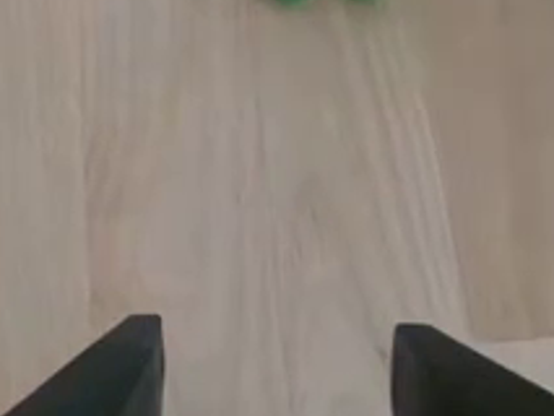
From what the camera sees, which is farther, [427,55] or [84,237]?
[427,55]

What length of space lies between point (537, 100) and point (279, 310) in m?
0.095

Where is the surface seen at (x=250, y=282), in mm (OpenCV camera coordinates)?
(-7, 18, 209)

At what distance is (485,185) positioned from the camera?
22.8 cm

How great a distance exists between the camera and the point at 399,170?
0.741ft

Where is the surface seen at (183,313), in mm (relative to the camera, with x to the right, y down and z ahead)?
(-23, 26, 204)

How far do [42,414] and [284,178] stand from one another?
0.150m

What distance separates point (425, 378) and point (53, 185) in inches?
5.47

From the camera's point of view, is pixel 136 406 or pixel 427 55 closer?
pixel 136 406

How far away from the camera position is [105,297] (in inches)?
7.95

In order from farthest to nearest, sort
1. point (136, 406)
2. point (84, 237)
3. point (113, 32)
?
1. point (113, 32)
2. point (84, 237)
3. point (136, 406)

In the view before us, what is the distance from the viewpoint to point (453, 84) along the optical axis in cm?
23.7

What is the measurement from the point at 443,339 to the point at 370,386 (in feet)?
0.350

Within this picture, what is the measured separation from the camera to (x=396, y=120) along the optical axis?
0.757 feet

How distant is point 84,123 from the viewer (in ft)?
0.710

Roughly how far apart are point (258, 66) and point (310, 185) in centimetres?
3.7

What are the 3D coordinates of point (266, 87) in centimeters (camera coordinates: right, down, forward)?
(-0.3, -3.3, 22.8)

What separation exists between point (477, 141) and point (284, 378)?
0.084m

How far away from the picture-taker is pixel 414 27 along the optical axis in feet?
0.794

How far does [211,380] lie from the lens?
7.86 inches

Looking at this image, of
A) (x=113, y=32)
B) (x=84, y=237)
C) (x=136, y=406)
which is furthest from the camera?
(x=113, y=32)

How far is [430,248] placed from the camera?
0.220 meters

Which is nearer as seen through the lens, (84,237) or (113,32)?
(84,237)
